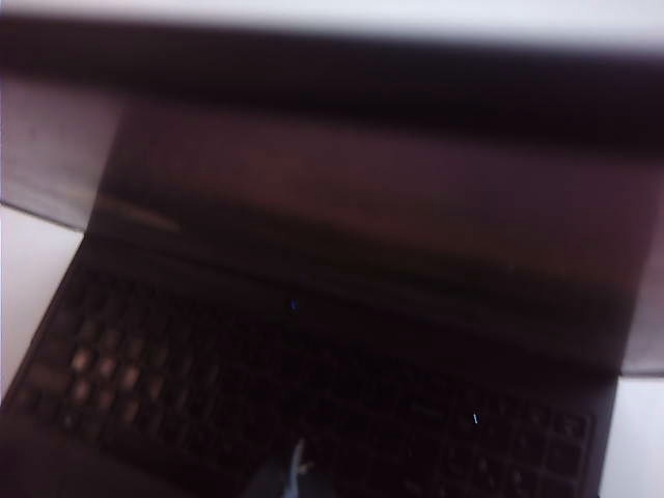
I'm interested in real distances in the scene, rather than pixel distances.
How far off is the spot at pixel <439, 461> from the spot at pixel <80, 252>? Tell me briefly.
About 28.3 cm apart.
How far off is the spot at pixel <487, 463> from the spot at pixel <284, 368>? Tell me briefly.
About 11.9 cm apart.
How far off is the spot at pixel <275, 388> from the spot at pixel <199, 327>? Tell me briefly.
About 6.6 cm apart.
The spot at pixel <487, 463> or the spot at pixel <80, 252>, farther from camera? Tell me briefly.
That's the spot at pixel <80, 252>.
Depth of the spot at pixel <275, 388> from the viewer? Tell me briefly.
27.6 cm from the camera.
